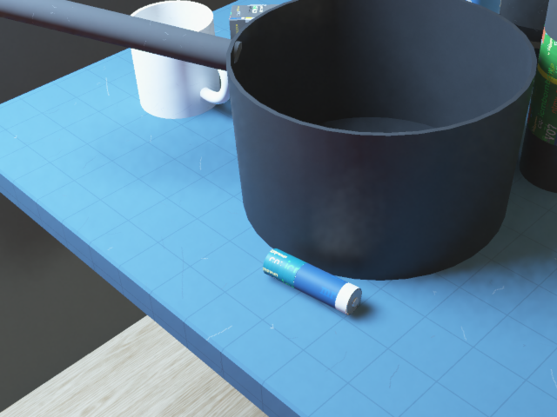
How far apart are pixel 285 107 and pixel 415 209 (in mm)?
187

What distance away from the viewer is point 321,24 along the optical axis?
1.990 ft

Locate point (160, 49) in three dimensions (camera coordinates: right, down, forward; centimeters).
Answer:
(-8.0, -10.8, 54.3)

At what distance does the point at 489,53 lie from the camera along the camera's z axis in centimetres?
57.2

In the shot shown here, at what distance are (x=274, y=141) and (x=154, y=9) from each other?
0.267 metres

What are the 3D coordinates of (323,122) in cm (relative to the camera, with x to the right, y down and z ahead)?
(3.7, -7.1, 65.9)

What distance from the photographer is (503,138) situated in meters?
0.479

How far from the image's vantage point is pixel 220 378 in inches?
49.76

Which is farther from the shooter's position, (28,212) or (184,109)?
(184,109)

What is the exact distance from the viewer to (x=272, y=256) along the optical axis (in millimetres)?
514

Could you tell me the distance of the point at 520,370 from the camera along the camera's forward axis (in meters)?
0.456

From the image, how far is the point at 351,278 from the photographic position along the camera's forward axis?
52.0 cm

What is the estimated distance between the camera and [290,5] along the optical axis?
58.4 cm

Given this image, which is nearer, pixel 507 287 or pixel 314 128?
pixel 314 128

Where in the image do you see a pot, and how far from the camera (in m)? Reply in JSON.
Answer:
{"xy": [358, 86], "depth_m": 0.645}

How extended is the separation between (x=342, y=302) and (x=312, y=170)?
3.27 inches

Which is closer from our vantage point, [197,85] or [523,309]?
[523,309]

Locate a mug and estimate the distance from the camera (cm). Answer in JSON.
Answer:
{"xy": [175, 78], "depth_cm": 65.7}

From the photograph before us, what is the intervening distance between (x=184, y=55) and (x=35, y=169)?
17.3 centimetres
